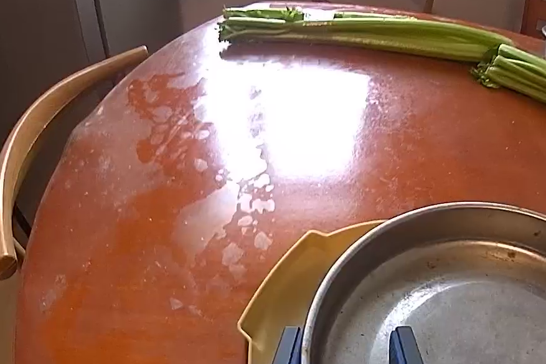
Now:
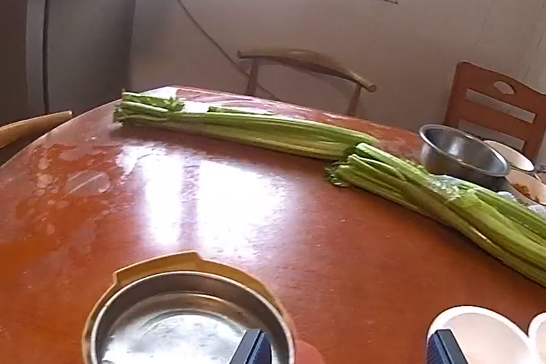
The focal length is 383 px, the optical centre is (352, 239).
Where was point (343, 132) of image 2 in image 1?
[481, 33]
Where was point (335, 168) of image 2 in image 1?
[483, 70]
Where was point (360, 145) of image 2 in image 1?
[501, 46]
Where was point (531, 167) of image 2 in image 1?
out of view
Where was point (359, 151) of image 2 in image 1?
[503, 52]
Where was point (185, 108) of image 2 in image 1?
[307, 16]
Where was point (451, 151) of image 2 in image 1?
out of view
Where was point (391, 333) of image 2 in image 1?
out of view
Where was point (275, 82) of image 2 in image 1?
out of view
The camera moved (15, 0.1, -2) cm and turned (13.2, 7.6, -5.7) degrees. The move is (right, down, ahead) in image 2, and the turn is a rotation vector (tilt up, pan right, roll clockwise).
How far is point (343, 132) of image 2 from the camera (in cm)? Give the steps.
In image 1: (481, 33)
Lens distortion: too large to triangulate
Depth ≈ 55.5 cm
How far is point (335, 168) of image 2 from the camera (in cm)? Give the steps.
In image 1: (483, 70)
Lens distortion: too large to triangulate
Depth ≈ 54.2 cm
